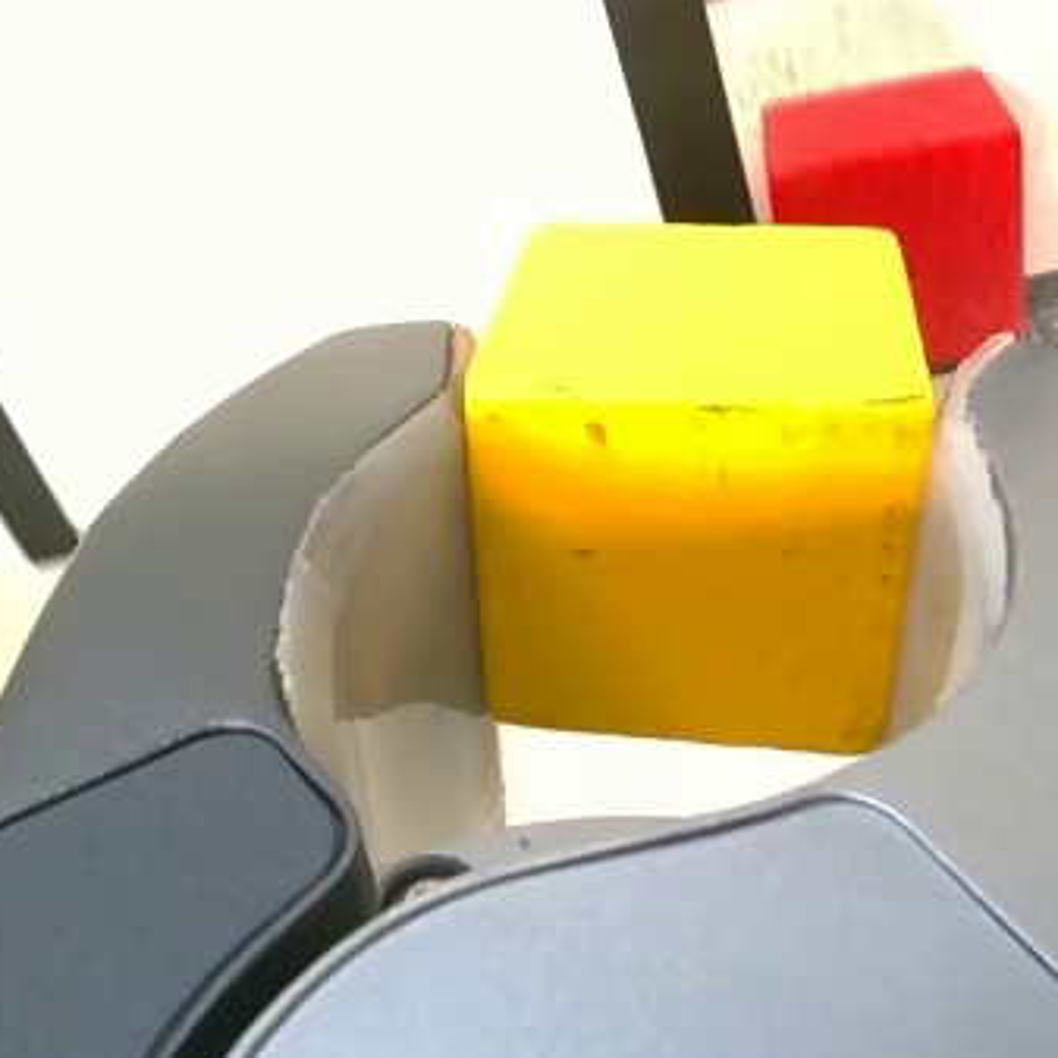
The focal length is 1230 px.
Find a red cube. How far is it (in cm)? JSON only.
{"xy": [915, 158], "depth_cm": 20.1}
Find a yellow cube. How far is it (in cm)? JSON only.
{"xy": [736, 557], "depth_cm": 10.4}
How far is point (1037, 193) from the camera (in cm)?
23.7
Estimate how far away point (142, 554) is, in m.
0.090
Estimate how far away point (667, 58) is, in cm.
23.6
